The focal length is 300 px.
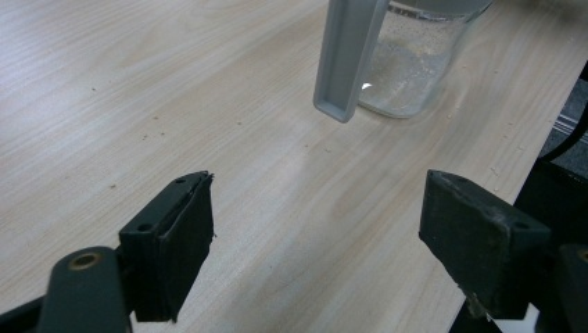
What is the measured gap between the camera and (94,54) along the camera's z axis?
0.212 meters

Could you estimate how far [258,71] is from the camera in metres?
0.209

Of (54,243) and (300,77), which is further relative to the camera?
(300,77)

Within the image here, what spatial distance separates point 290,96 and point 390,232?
0.343 feet

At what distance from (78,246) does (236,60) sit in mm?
148

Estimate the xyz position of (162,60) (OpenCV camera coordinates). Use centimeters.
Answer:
(-9.3, -7.5, 21.1)

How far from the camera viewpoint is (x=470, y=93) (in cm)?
20.4

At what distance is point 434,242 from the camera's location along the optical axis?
0.299 feet

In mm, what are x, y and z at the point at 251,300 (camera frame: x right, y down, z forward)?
(-18, 57, 128)

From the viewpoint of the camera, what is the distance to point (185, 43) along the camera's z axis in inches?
8.77

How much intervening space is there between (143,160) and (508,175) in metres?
0.204

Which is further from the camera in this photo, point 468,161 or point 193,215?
point 468,161

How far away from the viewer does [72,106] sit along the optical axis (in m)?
0.185

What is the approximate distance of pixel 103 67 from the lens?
0.205 meters

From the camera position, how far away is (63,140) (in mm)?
170

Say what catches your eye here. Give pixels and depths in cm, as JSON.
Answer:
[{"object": "jar", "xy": [416, 63], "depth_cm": 15.8}]

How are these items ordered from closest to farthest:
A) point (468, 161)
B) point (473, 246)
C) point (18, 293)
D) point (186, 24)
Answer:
point (473, 246) → point (18, 293) → point (468, 161) → point (186, 24)

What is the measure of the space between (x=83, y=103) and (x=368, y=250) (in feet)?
0.620
